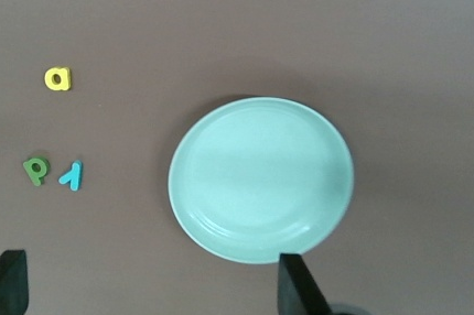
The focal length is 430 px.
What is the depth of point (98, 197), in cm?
49.8
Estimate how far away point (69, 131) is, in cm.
47.5
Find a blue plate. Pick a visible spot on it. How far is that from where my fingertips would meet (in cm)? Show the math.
Where the fingertips would meet: pixel (156, 262), depth ≈ 16.4 cm
Blue plate: pixel (261, 171), depth ≈ 47.8 cm
Ahead = object depth − fingertip depth = 47.8 − 16.4 = 31.4 cm
Right of the fingertips ≈ 9.7 cm
Down from the fingertips ≈ 1.2 cm
Distance = √(ahead² + right² + down²) = √(31.4² + 9.7² + 1.2²) = 32.9 cm
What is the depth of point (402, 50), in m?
0.44
